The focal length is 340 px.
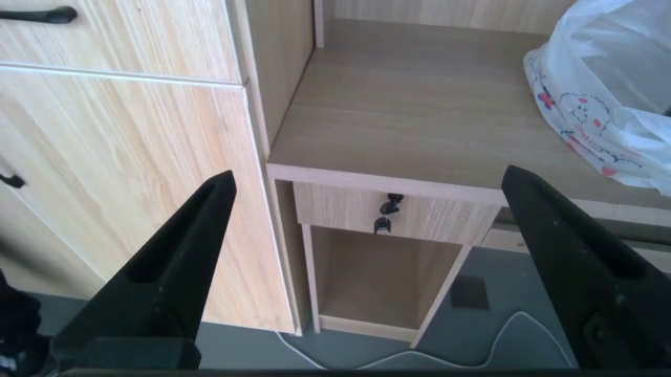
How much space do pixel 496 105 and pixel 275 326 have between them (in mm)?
695

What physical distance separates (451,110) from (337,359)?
719mm

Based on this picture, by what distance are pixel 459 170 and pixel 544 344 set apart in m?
0.820

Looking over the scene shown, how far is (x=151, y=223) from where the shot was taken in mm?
580

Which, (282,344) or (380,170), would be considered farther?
(282,344)

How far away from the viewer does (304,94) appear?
0.524 metres

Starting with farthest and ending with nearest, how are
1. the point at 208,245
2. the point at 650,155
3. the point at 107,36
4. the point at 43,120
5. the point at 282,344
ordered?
the point at 282,344 > the point at 43,120 > the point at 650,155 > the point at 107,36 > the point at 208,245

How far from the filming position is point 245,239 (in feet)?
1.884

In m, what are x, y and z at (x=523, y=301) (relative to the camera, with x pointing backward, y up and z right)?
(-1.042, -0.303, 0.572)

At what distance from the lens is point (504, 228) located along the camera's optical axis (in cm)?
48.3

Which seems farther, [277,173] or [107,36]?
[277,173]

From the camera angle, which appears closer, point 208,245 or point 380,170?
point 208,245

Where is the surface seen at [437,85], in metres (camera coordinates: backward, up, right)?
(-0.547, 0.184, 0.165)

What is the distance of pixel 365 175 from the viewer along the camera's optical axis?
0.420 m

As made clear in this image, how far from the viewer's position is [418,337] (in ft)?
2.877

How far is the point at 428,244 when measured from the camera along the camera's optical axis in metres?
0.850

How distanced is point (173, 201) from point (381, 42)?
0.455 m

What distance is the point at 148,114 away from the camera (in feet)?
1.312

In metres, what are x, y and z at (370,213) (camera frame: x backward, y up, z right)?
(-0.489, -0.018, 0.051)

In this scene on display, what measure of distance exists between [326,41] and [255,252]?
0.404 meters

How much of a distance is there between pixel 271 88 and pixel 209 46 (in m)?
0.097

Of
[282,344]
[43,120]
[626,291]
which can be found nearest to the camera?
[626,291]

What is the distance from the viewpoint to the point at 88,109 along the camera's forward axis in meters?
0.407
